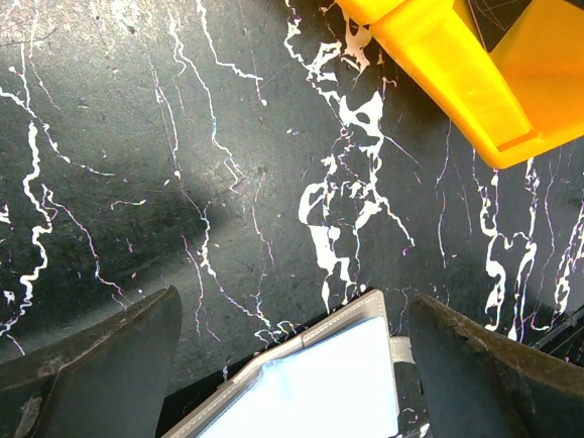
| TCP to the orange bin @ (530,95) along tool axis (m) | 0.13 |
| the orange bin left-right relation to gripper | right |
